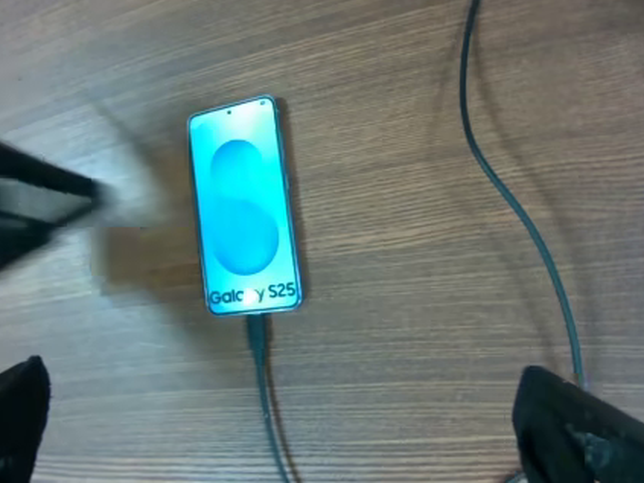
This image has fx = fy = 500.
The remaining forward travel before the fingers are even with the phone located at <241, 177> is 25.1 centimetres.
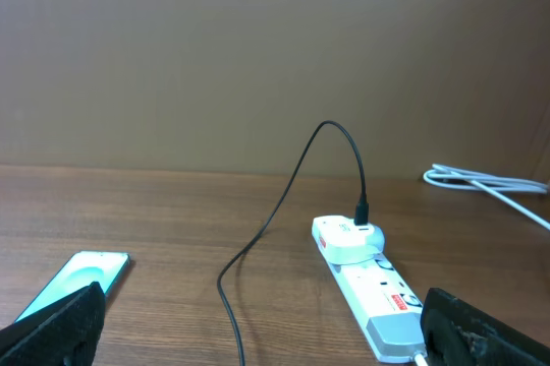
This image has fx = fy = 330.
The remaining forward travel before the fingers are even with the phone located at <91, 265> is 22.6 centimetres.
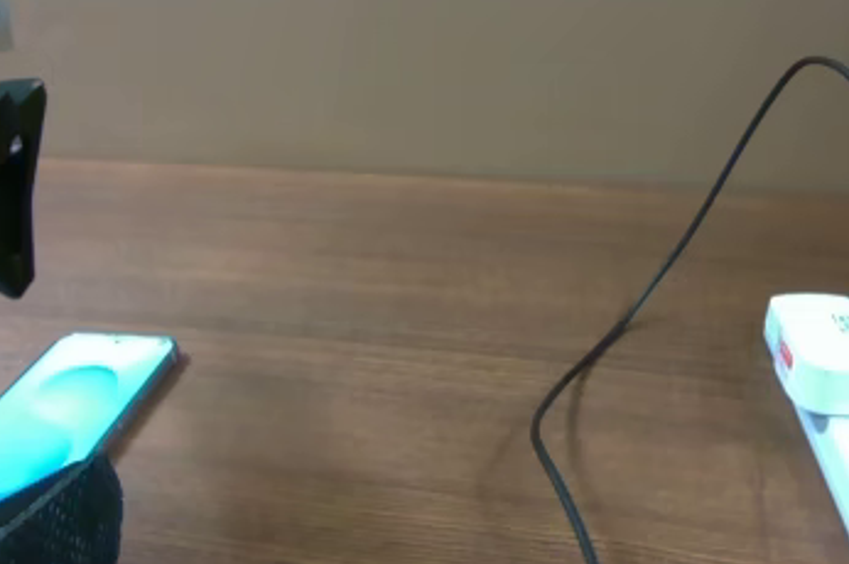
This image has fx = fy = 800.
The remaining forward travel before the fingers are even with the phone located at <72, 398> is 24.1 centimetres.
